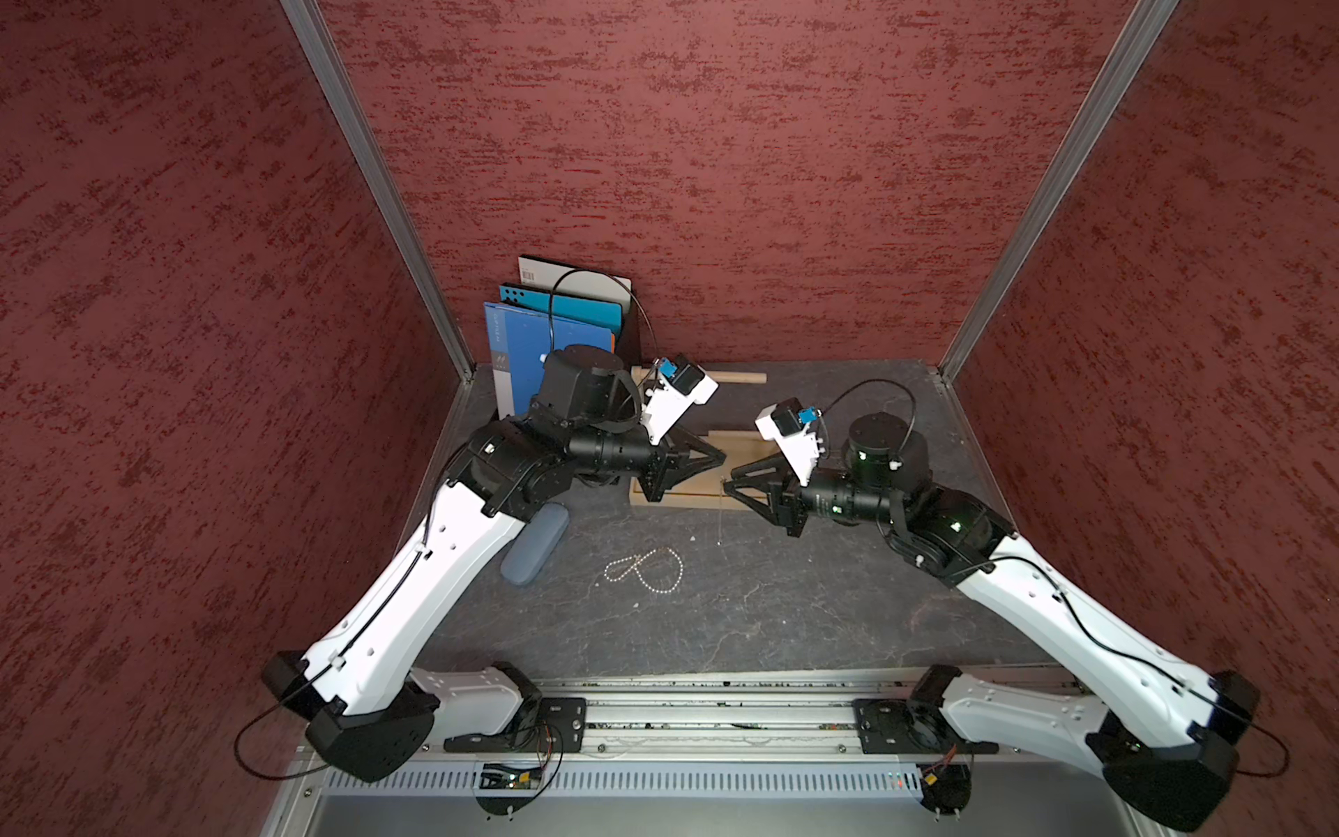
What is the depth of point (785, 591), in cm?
89.3
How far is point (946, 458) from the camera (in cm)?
107.9
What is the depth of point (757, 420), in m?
0.561
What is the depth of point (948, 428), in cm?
114.5
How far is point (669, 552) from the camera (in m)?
0.931
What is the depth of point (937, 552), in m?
0.471
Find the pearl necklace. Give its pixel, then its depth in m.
(661, 571), 0.912 m
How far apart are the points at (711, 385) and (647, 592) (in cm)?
50.8
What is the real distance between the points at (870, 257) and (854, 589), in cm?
65.1
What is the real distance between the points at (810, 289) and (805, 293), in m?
0.013
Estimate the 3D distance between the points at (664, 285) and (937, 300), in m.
0.607
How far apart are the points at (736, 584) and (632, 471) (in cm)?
47.0
